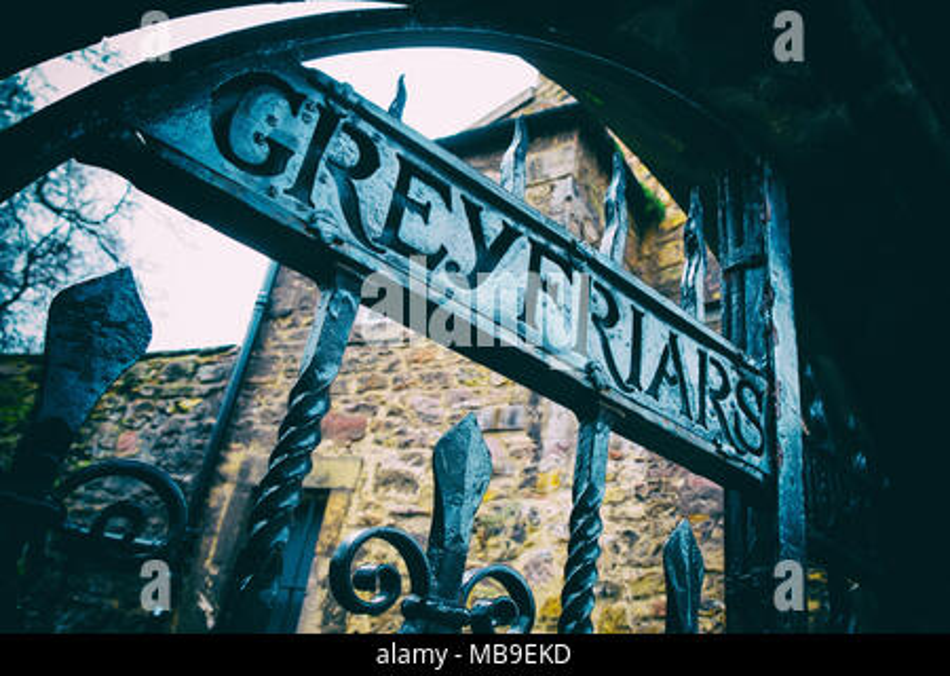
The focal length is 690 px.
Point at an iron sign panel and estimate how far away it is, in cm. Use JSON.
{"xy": [454, 260], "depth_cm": 84.2}
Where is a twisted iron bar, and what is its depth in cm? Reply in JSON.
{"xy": [290, 459], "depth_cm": 65.9}
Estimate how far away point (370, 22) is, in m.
0.854
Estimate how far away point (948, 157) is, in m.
1.237
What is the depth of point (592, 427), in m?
0.920
